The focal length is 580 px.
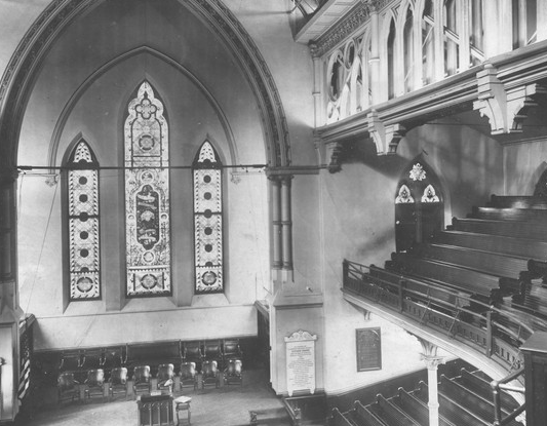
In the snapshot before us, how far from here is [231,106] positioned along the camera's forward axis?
17175 millimetres

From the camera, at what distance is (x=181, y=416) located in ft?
43.3

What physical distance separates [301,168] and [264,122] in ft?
4.87

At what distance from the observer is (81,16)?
14.7 meters

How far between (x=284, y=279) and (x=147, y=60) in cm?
778

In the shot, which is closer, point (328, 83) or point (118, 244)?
point (328, 83)

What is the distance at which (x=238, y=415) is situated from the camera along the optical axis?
43.7 feet

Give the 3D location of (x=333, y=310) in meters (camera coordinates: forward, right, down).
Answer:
(14.57, 1.49, 2.42)

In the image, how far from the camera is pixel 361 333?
1475cm

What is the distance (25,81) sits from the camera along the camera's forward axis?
1299 cm

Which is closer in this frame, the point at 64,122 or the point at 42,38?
the point at 42,38

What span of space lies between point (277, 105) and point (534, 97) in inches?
321

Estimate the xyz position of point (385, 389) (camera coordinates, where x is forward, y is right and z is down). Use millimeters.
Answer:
(14860, 2831, 4451)

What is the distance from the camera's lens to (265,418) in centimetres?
1329

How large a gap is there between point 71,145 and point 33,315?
191 inches

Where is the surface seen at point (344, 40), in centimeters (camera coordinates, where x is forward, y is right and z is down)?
(1270, 158, -386)

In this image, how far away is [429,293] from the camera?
10.6m

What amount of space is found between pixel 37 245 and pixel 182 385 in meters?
5.65

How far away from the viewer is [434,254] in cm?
1343

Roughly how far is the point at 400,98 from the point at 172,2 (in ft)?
31.5
